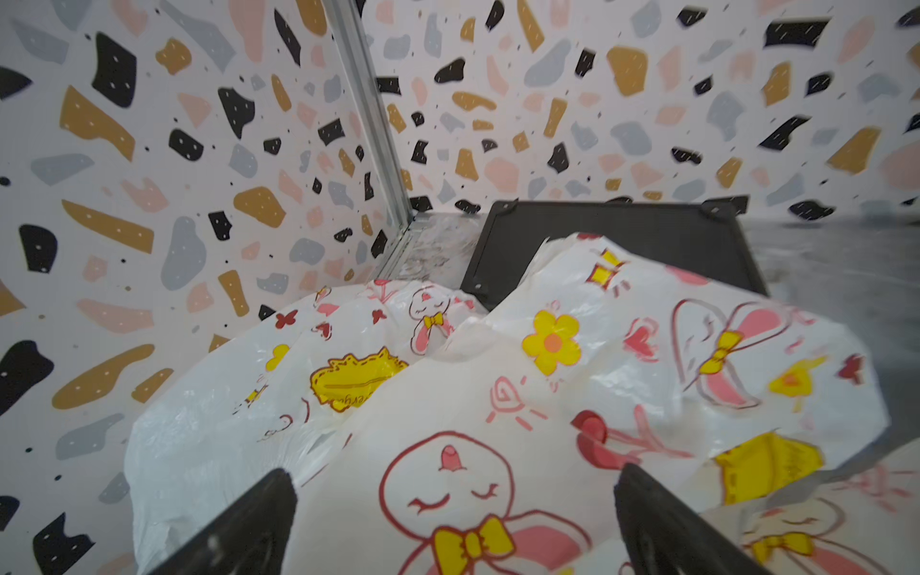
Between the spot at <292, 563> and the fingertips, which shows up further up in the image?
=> the fingertips
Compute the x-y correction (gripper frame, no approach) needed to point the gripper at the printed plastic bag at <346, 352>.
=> 10.0 cm left and 8.8 cm down
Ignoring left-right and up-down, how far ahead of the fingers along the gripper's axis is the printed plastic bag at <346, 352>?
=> 18.1 cm
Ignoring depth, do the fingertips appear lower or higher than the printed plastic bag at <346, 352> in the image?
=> lower
